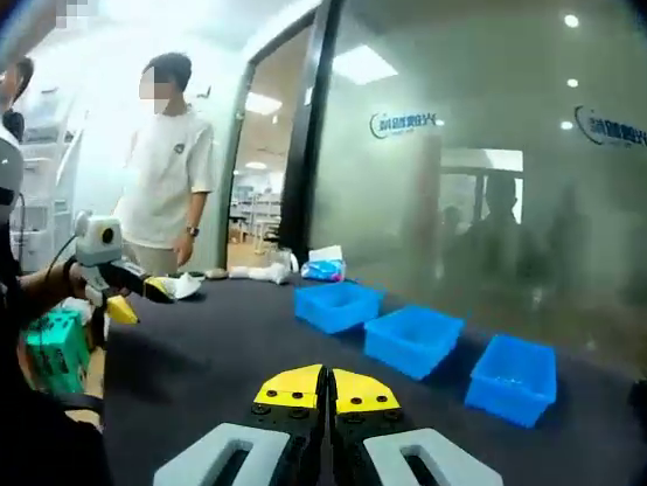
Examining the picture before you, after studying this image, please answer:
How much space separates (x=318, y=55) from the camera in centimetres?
90.8

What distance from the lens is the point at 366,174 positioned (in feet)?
2.57

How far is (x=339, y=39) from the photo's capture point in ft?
2.84

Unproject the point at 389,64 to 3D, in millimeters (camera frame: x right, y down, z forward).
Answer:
(227, -632, 684)

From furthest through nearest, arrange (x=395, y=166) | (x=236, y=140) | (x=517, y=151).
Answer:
(x=236, y=140) → (x=395, y=166) → (x=517, y=151)

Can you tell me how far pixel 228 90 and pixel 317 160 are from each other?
1.26 meters

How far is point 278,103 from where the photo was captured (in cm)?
137.7

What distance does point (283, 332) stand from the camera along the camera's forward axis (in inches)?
16.27

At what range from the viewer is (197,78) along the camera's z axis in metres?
1.39

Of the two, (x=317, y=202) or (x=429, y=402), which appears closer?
(x=429, y=402)

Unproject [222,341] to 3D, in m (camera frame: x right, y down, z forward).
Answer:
(-0.161, 0.155, 0.346)

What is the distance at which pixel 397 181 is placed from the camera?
69.5 cm

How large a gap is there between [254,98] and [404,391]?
198.7cm

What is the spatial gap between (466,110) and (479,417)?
681 millimetres

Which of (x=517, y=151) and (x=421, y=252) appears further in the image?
(x=421, y=252)

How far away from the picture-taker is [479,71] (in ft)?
1.51

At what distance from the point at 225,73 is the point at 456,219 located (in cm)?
195.7

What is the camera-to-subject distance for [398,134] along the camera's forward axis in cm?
68.4

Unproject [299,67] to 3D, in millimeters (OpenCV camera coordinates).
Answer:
(-151, -1072, 1223)

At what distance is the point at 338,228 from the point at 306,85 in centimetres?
67.6

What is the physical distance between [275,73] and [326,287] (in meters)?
1.60

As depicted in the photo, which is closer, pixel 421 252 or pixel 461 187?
pixel 461 187

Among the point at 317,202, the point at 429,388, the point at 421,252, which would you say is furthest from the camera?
the point at 317,202
